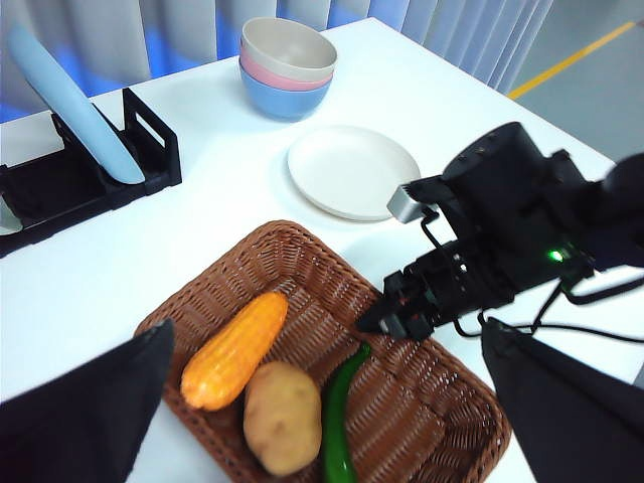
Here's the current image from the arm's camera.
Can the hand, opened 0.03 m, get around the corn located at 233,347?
no
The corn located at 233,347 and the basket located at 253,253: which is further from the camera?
I'd go with the basket.
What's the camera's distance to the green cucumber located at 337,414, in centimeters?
Estimated at 41.4 cm.
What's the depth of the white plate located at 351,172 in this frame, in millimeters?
Maybe 690 mm.
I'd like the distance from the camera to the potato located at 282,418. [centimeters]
About 37.3 cm.
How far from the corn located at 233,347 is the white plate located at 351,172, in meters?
Straight line: 0.365 m.
